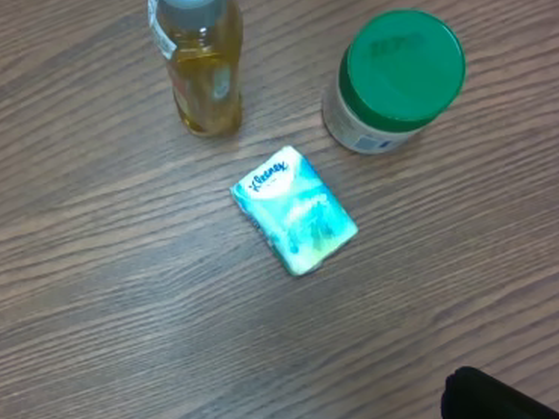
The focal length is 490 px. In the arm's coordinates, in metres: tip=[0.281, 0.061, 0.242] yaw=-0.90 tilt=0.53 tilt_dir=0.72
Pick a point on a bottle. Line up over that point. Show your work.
Bottle: pixel (192, 6)
Spot straight below the gripper: (222, 299)
Offset right in the image ≈ -0.010 m
Offset up in the image ≈ 0.131 m
Image right, in the arm's axes = (cos(yaw), sin(yaw)) = (cos(-0.90), sin(-0.90)) = (0.622, -0.783)
Image up, in the arm's axes = (-sin(yaw), cos(yaw)) = (0.783, 0.622)
Move = offset right × image right + offset up × image up = -0.010 × (0.622, -0.783) + 0.131 × (0.783, 0.622) = (0.096, 0.089) m
Target = tip + move = (0.281, 0.061) + (0.096, 0.089) = (0.377, 0.150) m
Distance to move = √(0.096² + 0.089²) = 0.131 m
Already lined up (within 0.02 m)? 0.131 ≥ 0.02, so no
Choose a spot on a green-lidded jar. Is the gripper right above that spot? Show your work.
Green-lidded jar: pixel (398, 83)
Spot straight below the gripper: (222, 299)
Offset right in the image ≈ 0.098 m
Offset up in the image ≈ 0.124 m
Image right, in the arm's axes = (cos(yaw), sin(yaw)) = (cos(-0.90), sin(-0.90)) = (0.622, -0.783)
Image up, in the arm's axes = (-sin(yaw), cos(yaw)) = (0.783, 0.622)
Move = offset right × image right + offset up × image up = 0.098 × (0.622, -0.783) + 0.124 × (0.783, 0.622) = (0.158, 0.000) m
Target = tip + move = (0.281, 0.061) + (0.158, 0.000) = (0.439, 0.061) m
Distance to move = √(0.158² + 0.000²) = 0.158 m
Lined up (within 0.02 m)? 0.158 ≥ 0.02, so no
